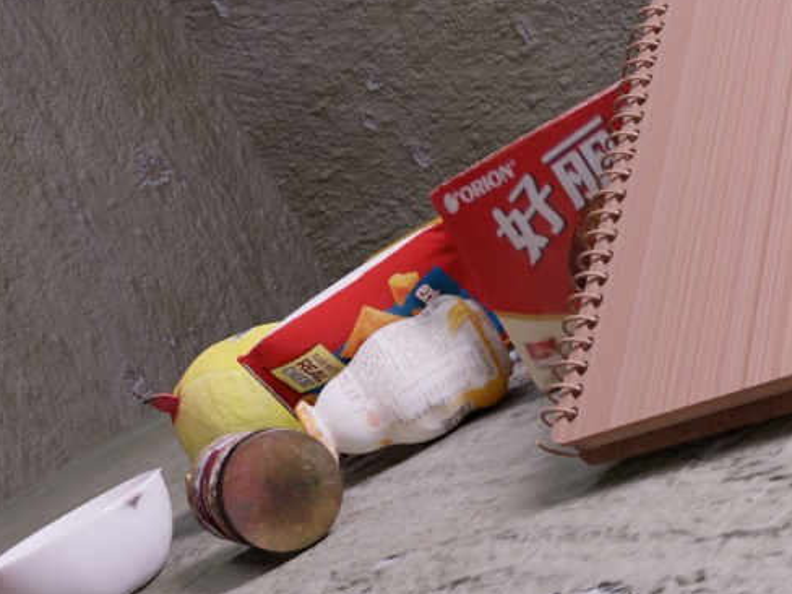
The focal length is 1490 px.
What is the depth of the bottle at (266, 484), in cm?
70.8
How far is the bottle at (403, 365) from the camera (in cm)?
75.8
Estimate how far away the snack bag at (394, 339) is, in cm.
81.1
